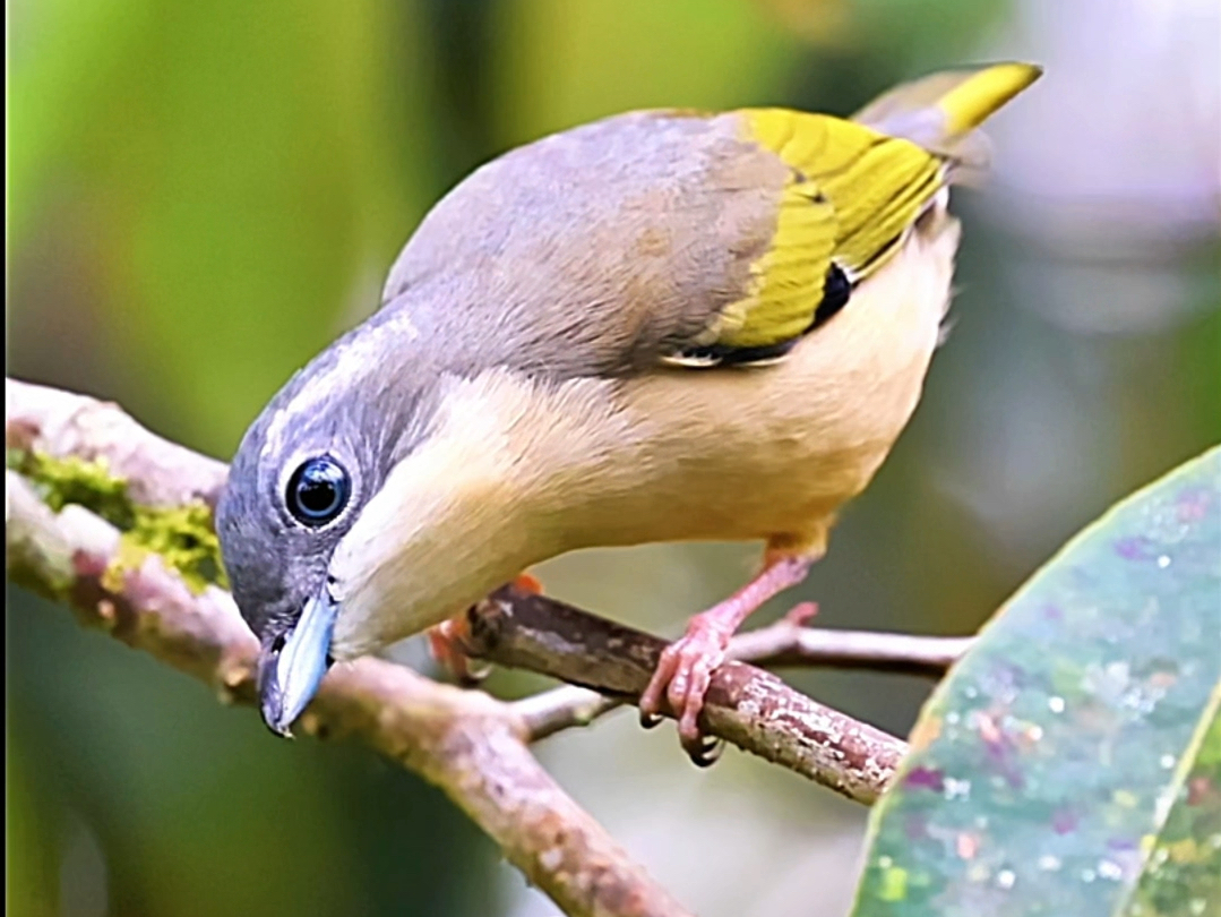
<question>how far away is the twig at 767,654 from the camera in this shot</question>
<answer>28.5 centimetres</answer>
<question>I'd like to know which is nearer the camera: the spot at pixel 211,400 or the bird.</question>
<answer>The bird</answer>
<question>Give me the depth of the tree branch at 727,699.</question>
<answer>23.6 centimetres</answer>
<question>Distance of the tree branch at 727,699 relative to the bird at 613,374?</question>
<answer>4.2 centimetres</answer>
